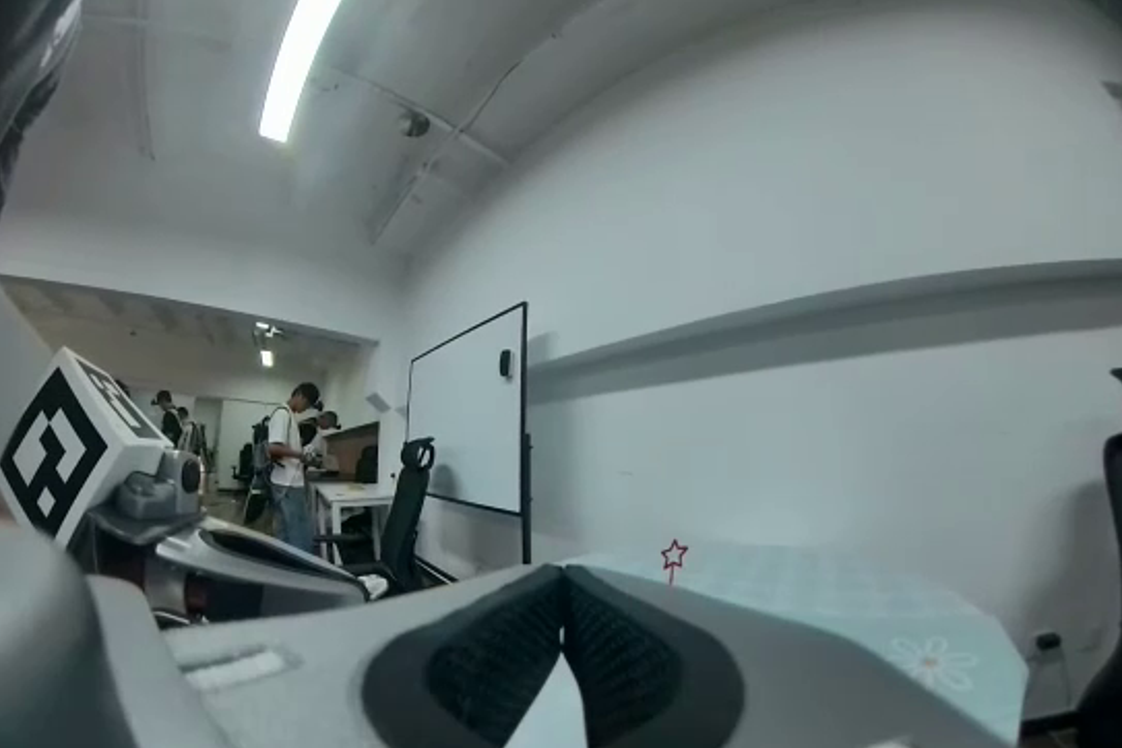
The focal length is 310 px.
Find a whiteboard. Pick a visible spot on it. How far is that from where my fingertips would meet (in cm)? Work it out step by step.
Where the fingertips would meet: pixel (545, 559), depth ≈ 10.7 cm
Whiteboard: pixel (463, 403), depth ≈ 153.5 cm
Forward = object depth − fingertip depth = 153.5 − 10.7 = 142.8 cm
Right of the fingertips ≈ -50.3 cm
Down from the fingertips ≈ -9.6 cm
Distance = √(forward² + right² + down²) = √(142.8² + (-50.3)² + (-9.6)²) = 151.7 cm
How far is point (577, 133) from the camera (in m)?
1.452
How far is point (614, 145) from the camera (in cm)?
125.6
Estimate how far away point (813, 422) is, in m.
0.813
